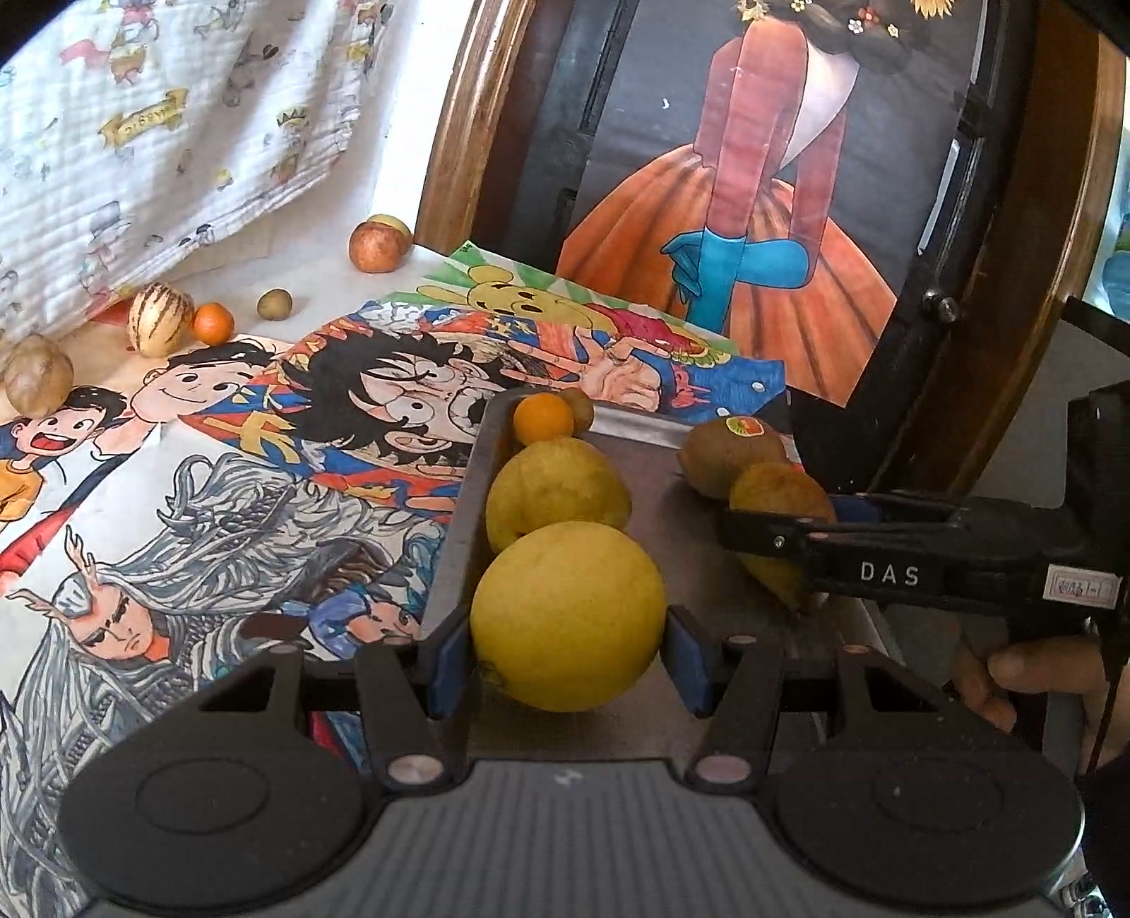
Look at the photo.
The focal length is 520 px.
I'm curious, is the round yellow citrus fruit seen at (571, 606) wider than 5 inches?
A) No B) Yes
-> A)
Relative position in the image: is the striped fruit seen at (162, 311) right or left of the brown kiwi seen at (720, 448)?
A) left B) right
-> A)
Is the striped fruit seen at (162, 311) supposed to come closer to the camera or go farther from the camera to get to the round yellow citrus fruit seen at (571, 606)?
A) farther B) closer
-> B)
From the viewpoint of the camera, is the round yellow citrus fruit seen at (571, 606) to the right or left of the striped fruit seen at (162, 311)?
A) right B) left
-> A)
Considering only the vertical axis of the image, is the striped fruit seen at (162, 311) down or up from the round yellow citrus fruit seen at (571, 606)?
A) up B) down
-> A)
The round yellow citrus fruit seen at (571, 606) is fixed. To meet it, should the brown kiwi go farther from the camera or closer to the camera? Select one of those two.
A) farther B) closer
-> B)
